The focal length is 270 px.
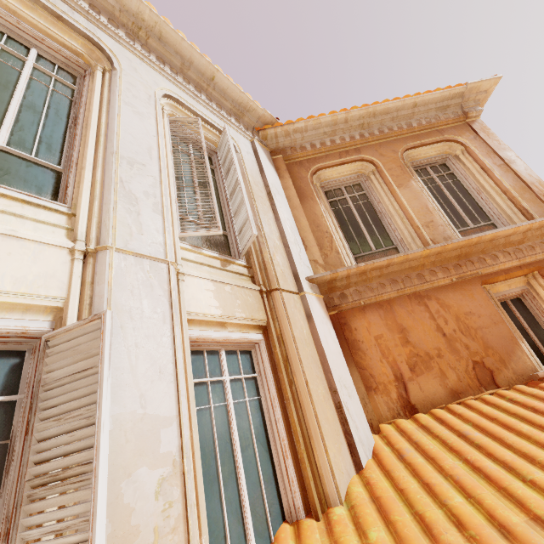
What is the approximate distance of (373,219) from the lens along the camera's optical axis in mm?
6156

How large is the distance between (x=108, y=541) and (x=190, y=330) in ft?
5.32

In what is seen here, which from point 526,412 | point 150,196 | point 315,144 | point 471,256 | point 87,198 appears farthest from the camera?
point 315,144

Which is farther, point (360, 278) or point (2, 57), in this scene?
point (360, 278)

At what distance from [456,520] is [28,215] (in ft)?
14.5

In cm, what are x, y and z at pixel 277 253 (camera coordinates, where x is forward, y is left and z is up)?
(445, -9, 30)

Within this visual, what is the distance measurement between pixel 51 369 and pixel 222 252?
2.63 meters

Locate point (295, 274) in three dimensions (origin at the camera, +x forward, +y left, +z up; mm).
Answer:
(4461, -383, -35)

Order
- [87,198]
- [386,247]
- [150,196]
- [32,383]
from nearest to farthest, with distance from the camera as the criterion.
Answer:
[32,383] < [87,198] < [150,196] < [386,247]

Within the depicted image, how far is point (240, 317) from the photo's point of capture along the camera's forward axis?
10.9ft

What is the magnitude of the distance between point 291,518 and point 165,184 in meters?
3.89

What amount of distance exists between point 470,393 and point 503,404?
420 mm

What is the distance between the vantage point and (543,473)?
2.59m

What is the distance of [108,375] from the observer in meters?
1.66

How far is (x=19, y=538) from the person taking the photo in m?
1.42

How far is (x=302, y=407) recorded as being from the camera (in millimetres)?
3219

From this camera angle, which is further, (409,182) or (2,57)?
(409,182)

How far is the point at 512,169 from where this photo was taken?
5953mm

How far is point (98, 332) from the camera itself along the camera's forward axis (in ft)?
5.92

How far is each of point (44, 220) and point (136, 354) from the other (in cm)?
140

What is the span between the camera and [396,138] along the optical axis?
6.70 meters

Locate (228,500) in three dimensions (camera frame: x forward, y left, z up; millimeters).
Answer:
(2467, 397, -2070)

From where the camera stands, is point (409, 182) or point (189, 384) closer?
point (189, 384)
